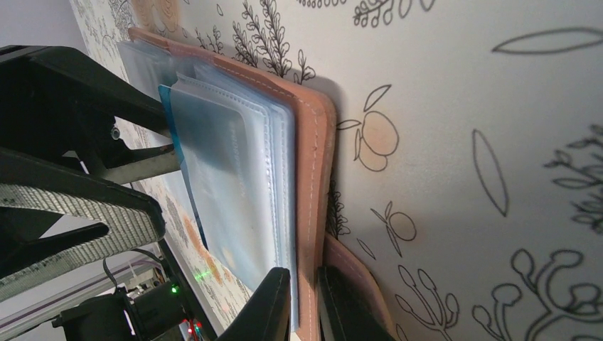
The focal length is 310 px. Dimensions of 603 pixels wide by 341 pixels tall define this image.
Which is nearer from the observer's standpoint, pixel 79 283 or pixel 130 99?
pixel 130 99

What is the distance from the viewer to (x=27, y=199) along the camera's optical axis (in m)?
0.085

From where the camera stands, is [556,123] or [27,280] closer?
[556,123]

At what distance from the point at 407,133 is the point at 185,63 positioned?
0.097 m

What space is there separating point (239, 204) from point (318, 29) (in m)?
0.066

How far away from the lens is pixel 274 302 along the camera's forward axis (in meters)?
0.069

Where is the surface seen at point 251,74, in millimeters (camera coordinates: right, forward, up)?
(-15, 87, 28)

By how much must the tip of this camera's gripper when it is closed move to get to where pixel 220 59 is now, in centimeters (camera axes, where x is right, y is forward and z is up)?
(-2.9, 0.5, 7.1)

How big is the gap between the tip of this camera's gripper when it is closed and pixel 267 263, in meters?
0.021

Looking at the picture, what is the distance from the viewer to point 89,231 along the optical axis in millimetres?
99

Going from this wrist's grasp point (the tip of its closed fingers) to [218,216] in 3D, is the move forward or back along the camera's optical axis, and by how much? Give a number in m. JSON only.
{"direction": "forward", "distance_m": 0.032}

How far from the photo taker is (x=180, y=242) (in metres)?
0.355

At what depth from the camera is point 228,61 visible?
9.6 centimetres

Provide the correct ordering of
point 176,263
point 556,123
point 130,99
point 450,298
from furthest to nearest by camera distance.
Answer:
1. point 176,263
2. point 130,99
3. point 450,298
4. point 556,123

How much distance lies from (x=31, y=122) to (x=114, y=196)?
0.074 m

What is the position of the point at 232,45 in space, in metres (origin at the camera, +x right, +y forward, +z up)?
(-0.022, 0.096, 0.041)

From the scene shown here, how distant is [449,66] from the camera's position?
4.6 centimetres

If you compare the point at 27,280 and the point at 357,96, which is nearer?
the point at 357,96

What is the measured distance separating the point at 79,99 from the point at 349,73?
4.79 inches

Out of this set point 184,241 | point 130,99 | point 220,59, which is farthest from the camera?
point 184,241

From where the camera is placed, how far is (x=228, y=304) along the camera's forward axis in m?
0.253

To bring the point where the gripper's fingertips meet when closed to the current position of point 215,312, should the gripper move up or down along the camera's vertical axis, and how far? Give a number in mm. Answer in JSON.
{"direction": "down", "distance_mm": 118}

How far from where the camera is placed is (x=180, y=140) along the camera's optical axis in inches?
4.86

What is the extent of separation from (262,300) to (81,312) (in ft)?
1.355

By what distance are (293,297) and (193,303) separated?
1.209ft

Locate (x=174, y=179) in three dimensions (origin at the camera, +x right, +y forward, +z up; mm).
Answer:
(-102, 241, -5)

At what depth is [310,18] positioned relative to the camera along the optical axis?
6.5 cm
